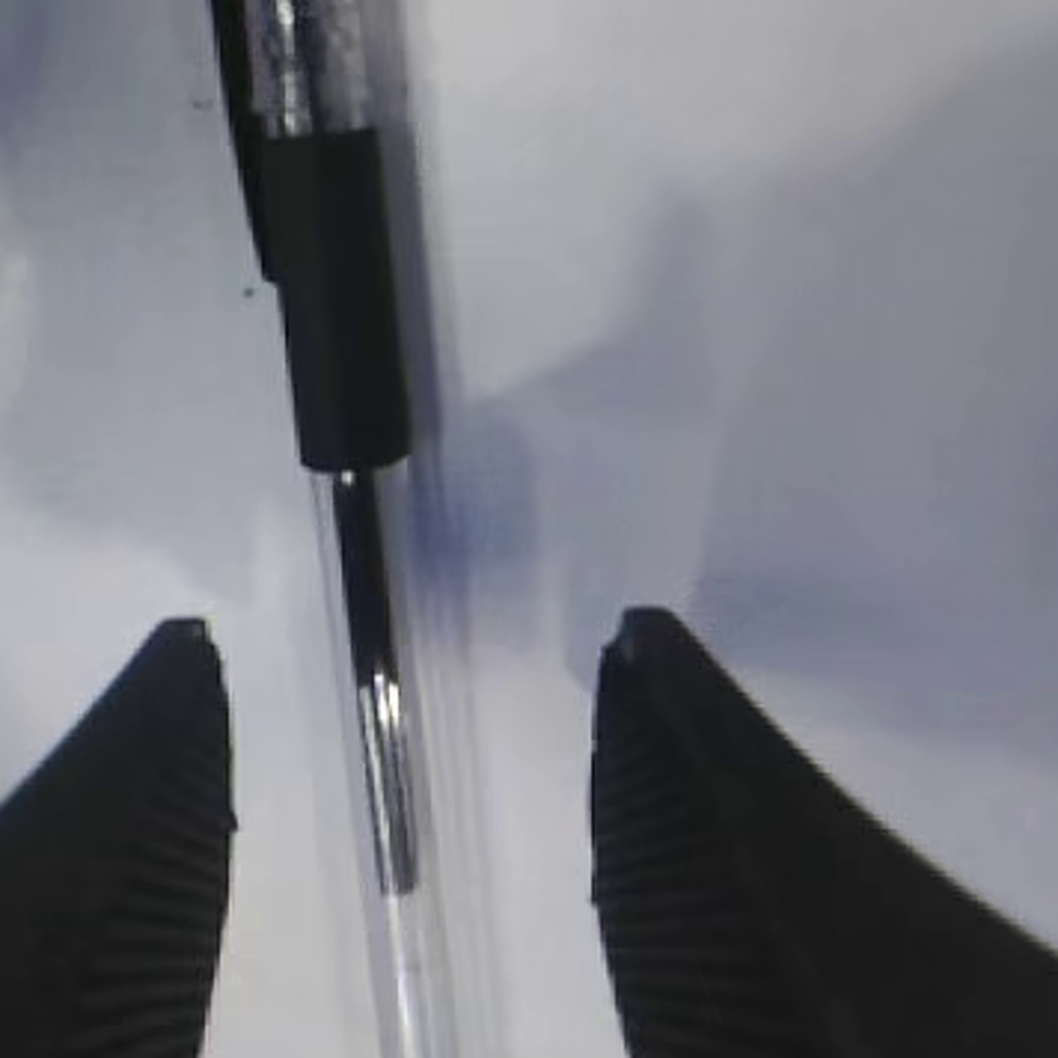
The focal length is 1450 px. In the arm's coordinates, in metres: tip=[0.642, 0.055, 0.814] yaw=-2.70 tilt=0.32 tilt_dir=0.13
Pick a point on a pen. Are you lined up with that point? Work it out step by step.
Pen: at (334, 289)
Going straight down, the gripper lands at: (453, 557)
Error right in the picture ≈ -0.009 m
Error up in the picture ≈ 0.028 m
Picture right, in the arm's axes = (cos(yaw), sin(yaw)) = (cos(-2.70), sin(-2.70)) = (-0.904, -0.427)
Picture up, in the arm's axes = (-sin(yaw), cos(yaw)) = (0.427, -0.904)
Move = error right × picture right + error up × picture up = -0.009 × (-0.904, -0.427) + 0.028 × (0.427, -0.904) = (0.020, -0.021) m
Target = tip + move = (0.642, 0.055) + (0.020, -0.021) = (0.662, 0.034) m
Distance to move = √(0.020² + (-0.021)²) = 0.029 m
Lined up (within 0.02 m)? 0.029 ≥ 0.02, so no
